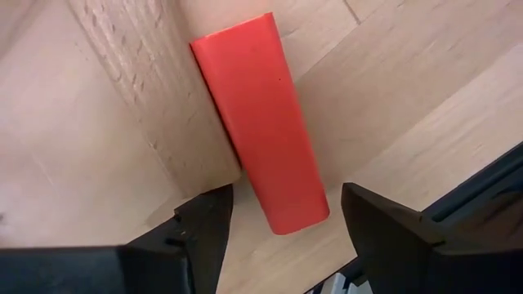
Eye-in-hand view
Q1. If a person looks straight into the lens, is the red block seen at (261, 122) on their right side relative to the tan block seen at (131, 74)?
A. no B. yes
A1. A

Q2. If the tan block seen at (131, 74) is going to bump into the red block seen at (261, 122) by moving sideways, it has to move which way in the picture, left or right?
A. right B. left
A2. A

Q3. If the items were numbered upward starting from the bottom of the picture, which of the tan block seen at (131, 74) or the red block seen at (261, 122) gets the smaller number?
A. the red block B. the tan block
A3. A

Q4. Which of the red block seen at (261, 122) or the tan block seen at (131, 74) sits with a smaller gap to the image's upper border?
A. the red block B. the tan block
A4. B

